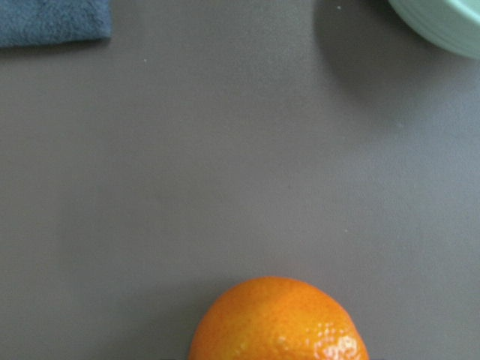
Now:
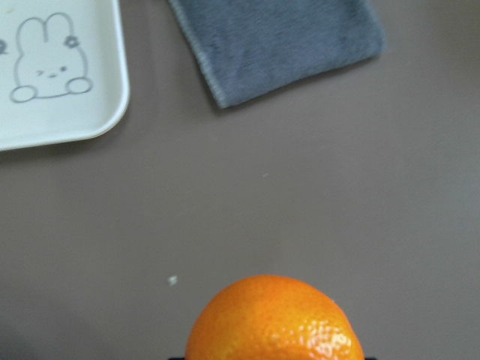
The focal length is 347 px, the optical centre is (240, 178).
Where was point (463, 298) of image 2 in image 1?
out of view
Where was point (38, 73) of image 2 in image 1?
out of view
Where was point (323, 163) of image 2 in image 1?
out of view
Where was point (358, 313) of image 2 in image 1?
out of view
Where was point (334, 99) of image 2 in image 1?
[28, 88]
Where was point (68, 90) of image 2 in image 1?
out of view
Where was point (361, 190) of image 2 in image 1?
[34, 222]
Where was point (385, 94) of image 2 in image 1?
[98, 96]
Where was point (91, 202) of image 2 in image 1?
out of view
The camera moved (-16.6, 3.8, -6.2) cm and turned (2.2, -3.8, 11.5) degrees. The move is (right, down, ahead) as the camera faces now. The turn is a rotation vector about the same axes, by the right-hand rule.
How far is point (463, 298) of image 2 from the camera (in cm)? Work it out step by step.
In image 1: out of view, so can't triangulate
Estimated depth ≈ 22.9 cm
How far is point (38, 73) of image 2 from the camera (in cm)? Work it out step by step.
In image 1: out of view, so can't triangulate
Estimated depth ≈ 25.2 cm
